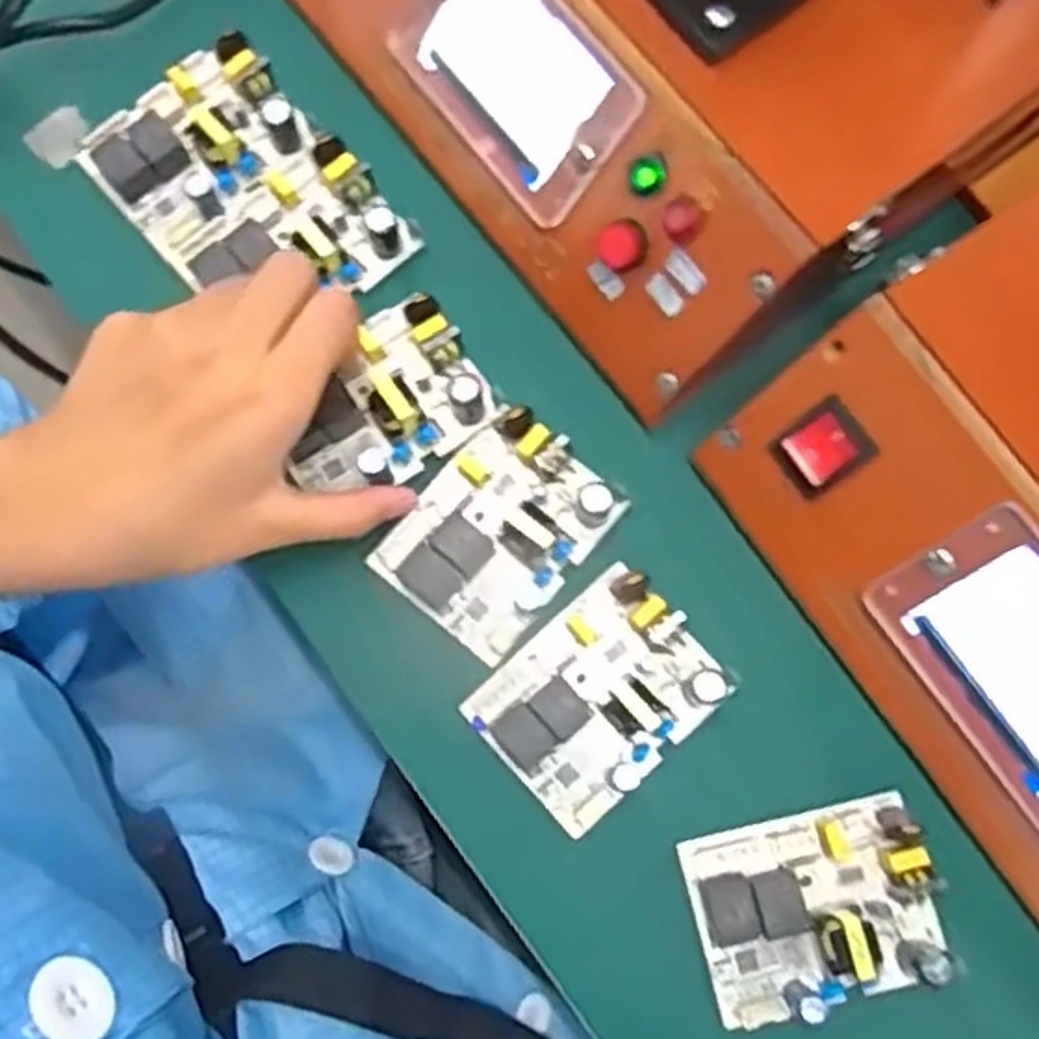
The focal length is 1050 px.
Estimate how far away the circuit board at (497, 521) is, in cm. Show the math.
Edge pixels: (566, 440), (420, 613)
Real size ≈ 8.3 cm
Size in pixels = √((566 − 420)² + (613 − 440)²) = 226 px
Distance = focal length × real size ÷ size in pixels = 1050 × 8.3 ÷ 226 = 38.6 cm
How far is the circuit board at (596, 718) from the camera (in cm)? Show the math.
Edge pixels: (513, 774), (685, 616)
Real size ≈ 8.2 cm
Size in pixels = √((685 − 513)² + (774 − 616)²) = 234 px
Distance = focal length × real size ÷ size in pixels = 1050 × 8.2 ÷ 234 = 36.8 cm
